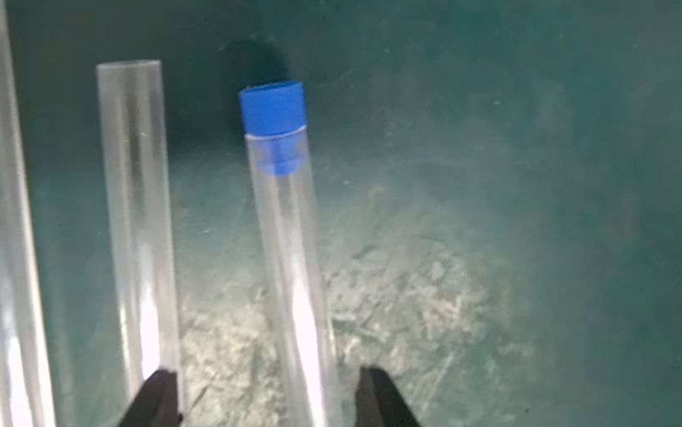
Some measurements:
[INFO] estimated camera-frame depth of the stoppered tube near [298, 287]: 15.3 cm.
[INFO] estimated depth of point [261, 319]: 15.4 cm.
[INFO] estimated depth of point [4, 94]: 12.6 cm.
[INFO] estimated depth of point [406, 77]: 14.3 cm.
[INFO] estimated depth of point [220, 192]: 14.3 cm.
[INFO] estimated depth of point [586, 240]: 16.4 cm.
